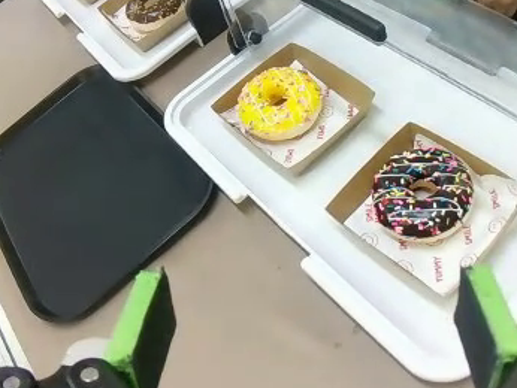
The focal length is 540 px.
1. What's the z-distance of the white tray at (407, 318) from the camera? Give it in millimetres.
417 millimetres.
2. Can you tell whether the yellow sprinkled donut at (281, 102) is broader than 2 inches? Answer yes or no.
Yes.
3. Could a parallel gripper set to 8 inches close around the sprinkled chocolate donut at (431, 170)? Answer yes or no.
Yes.
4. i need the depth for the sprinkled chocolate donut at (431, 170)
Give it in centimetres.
46.7 centimetres.
